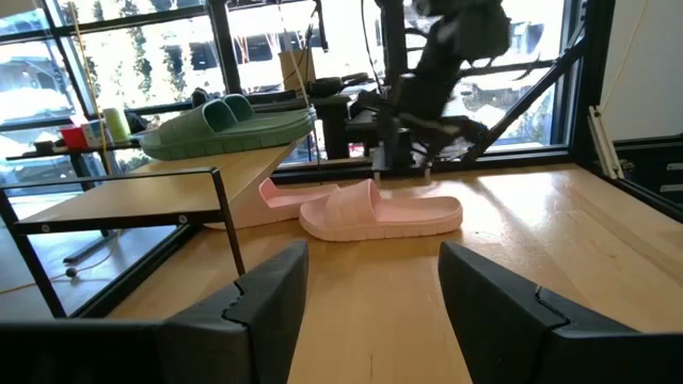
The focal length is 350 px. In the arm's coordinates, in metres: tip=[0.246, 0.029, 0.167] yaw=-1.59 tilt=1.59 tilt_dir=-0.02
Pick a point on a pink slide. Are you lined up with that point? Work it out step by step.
Pink slide: at (349, 217)
Going straight down, the gripper lands: below the picture
Gap right in the picture ~ -0.021 m
Gap up in the picture ~ 0.381 m
Picture right, in the arm's axes = (cos(yaw), sin(yaw)) = (cos(-1.59), sin(-1.59)) = (-0.019, -1.000)
Picture up, in the arm's axes = (-sin(yaw), cos(yaw)) = (1.000, -0.019)
Move = gap right * picture right + gap up * picture up = -0.021 * (-0.019, -1.000) + 0.381 * (1.000, -0.019) = (0.381, 0.014) m
Goal = tip + move = (0.246, 0.029) + (0.381, 0.014) = (0.627, 0.043) m
Distance to move = sqrt(0.381**2 + 0.014**2) = 0.381 m
Lined up (within 0.02 m)? 0.381 >= 0.02, so no
